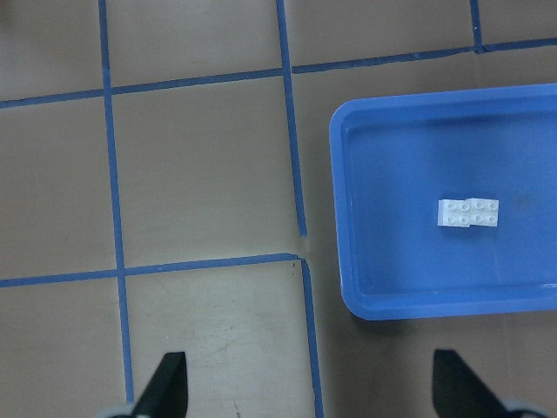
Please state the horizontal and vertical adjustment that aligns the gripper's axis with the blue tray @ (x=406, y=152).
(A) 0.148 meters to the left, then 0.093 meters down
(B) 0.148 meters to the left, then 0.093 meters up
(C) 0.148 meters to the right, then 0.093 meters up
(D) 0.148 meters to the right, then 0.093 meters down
C

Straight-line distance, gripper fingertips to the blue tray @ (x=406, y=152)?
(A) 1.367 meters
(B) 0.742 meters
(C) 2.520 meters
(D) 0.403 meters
D

